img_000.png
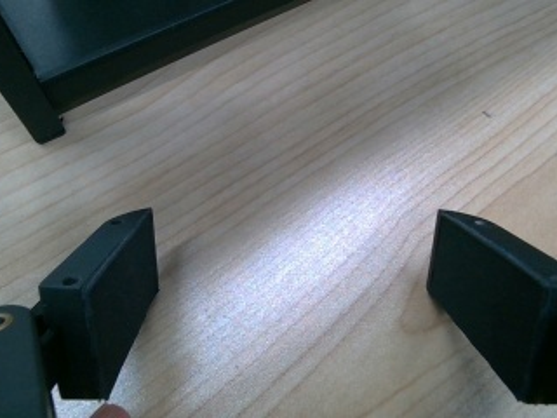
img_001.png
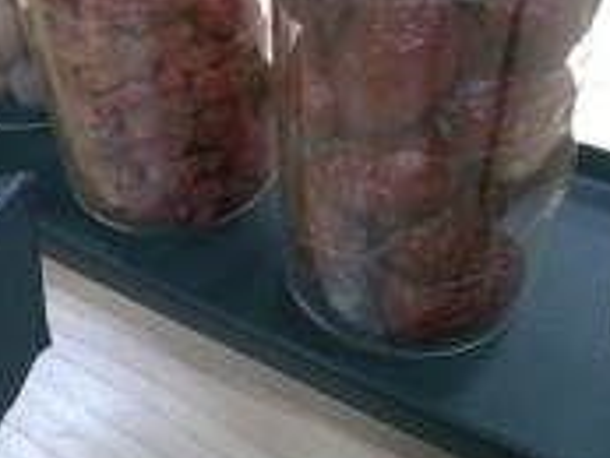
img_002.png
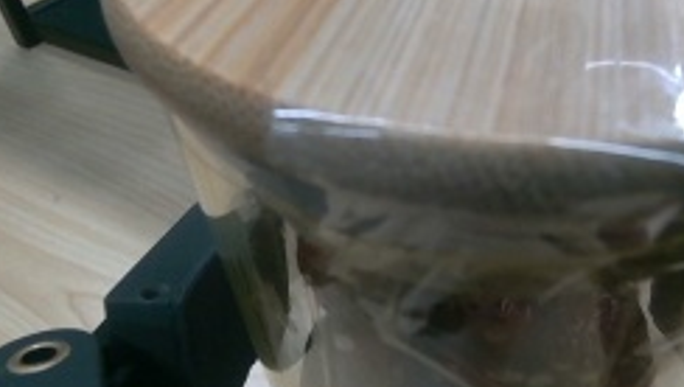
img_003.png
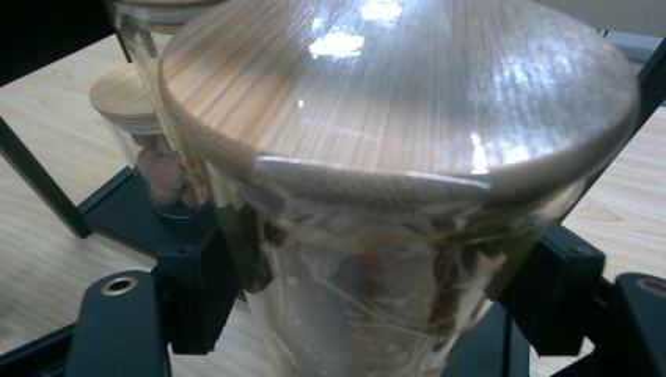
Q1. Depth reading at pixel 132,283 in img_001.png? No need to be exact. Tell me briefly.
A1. I'd say 0.21m.

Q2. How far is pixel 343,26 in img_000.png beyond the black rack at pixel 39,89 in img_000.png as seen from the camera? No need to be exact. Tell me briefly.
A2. Pixel 343,26 in img_000.png sits 0.07m further back.

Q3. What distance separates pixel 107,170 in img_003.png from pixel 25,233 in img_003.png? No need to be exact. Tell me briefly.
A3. 0.07m

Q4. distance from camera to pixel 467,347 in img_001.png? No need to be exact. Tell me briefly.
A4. 0.19m, roughly.

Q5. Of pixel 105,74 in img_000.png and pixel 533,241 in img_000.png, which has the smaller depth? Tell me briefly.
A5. Pixel 533,241 in img_000.png is closer.

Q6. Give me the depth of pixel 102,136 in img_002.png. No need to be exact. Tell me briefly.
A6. Roughly 0.31m.

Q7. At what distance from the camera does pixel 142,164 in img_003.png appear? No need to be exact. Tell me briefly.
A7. Pixel 142,164 in img_003.png sits about 0.20m away.

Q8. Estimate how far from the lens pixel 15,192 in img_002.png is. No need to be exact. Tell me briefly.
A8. It's roughly 0.29m from the lens.

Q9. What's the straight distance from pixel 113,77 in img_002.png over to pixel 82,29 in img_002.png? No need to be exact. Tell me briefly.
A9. Straight line: 0.04m.

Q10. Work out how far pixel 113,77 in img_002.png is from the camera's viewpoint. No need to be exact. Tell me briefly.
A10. It's about 0.35m away.

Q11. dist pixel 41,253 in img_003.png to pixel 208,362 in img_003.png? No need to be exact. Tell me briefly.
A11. approx 0.15m

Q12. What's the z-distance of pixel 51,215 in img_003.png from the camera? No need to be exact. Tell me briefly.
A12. 0.25m from the camera.

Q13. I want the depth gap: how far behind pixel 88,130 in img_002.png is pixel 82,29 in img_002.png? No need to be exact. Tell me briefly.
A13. Approximately 0.05m.

